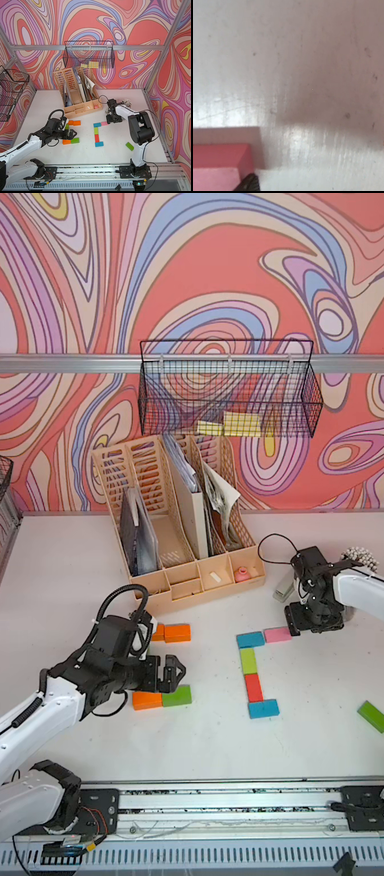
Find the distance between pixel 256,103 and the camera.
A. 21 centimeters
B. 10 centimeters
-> B
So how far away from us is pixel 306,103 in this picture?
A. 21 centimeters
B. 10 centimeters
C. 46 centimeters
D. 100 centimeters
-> B
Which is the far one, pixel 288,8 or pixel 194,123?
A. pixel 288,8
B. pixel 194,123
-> B
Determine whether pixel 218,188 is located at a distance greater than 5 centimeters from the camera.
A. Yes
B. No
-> A
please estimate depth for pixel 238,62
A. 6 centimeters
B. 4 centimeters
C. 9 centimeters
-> C
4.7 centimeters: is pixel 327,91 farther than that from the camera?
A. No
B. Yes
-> B
